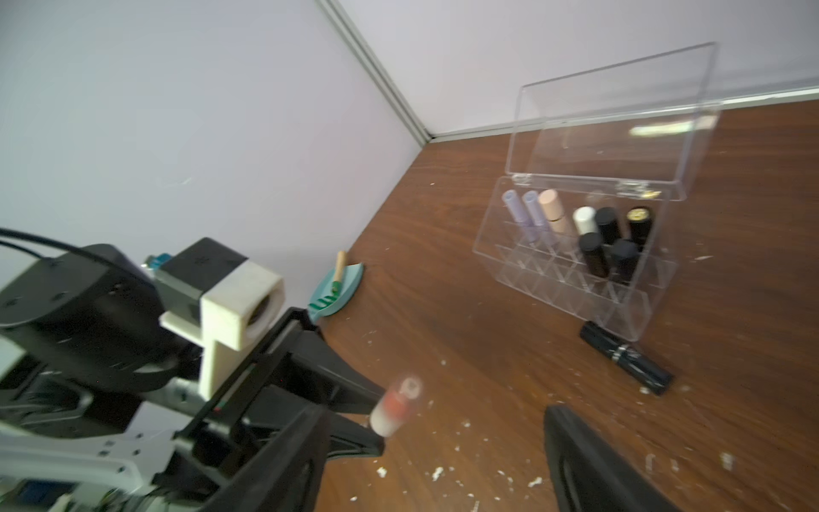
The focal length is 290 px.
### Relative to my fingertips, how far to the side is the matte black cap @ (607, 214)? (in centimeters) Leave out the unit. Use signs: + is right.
+17.5

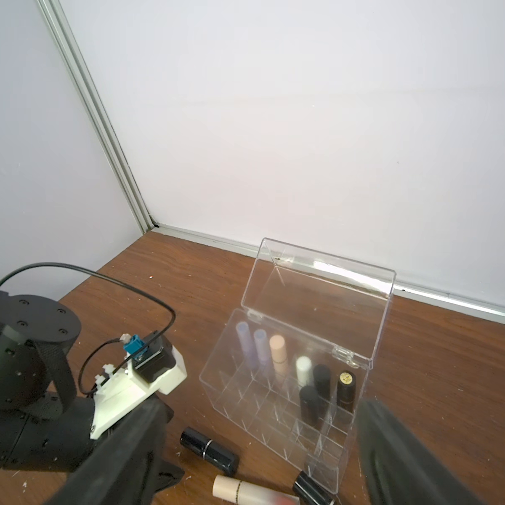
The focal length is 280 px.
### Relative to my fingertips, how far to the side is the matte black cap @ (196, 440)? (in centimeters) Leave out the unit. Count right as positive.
-6.4

